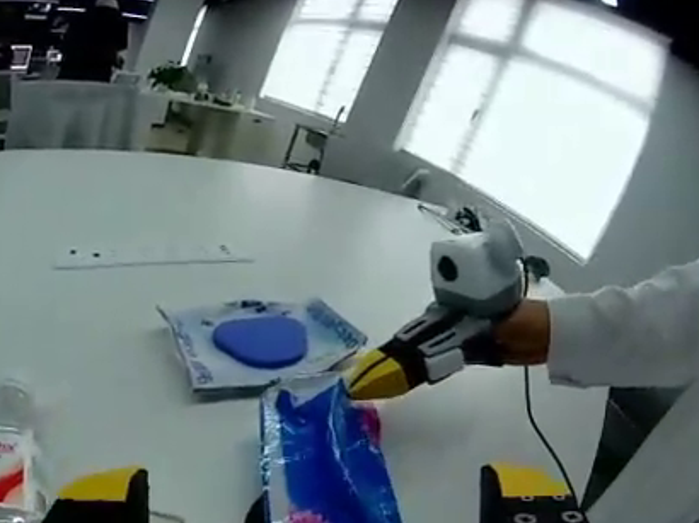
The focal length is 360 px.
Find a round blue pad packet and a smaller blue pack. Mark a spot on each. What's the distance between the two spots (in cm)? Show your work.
Round blue pad packet: at (265, 343), depth ≈ 37.1 cm
Smaller blue pack: at (329, 498), depth ≈ 21.4 cm
Difference across the image ≈ 11.0 cm
Depth difference = 37.1 - 21.4 = 15.7 cm
Total distance = √(difference across the image² + depth difference²) = √(11.0² + 15.7²) = 19.2 cm
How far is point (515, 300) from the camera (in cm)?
28.7
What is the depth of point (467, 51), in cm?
202.3
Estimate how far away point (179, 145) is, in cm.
405.4
